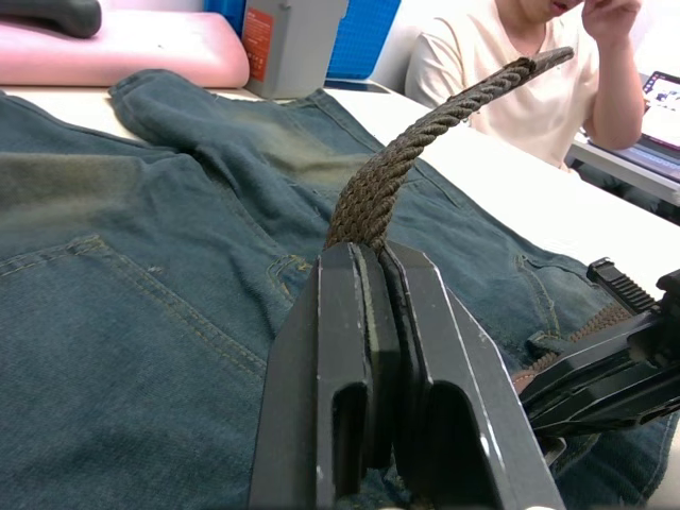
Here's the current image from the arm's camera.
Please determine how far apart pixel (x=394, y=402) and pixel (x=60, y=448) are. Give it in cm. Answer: 13.8 cm.
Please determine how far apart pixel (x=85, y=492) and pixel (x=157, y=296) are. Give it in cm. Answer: 10.0 cm.
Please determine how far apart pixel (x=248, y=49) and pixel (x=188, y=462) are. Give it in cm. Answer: 58.6 cm.
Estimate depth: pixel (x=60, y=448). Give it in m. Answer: 0.142 m.
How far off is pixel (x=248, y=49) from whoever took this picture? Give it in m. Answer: 0.602 m.
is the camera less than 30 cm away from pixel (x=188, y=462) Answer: Yep.
